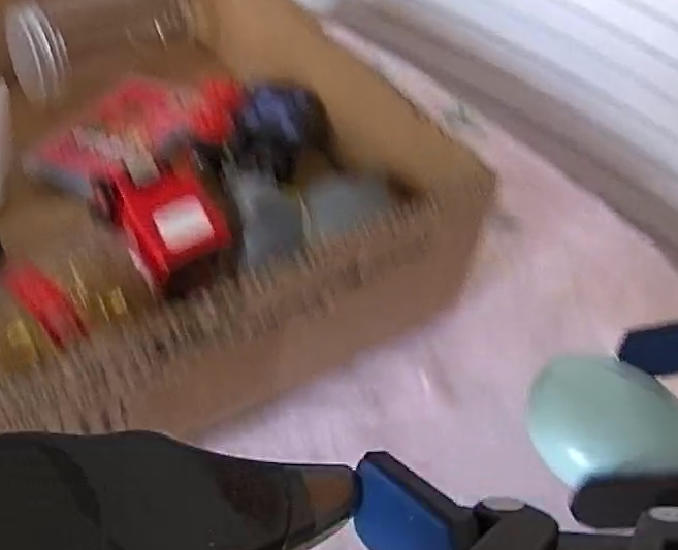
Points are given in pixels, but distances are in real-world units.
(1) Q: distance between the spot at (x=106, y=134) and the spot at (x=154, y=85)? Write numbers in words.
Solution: Five centimetres.
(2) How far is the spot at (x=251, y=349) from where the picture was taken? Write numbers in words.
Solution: Twenty-four centimetres.
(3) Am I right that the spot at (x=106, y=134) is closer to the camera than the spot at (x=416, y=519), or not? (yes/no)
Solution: No.
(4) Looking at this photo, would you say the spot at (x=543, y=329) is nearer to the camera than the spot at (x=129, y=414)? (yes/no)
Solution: No.
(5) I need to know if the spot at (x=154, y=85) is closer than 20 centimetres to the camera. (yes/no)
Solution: No.
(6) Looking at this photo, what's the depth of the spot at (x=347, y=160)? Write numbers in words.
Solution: Thirty-five centimetres.
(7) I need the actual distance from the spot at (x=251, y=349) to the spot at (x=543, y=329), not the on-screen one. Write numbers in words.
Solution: Fifteen centimetres.
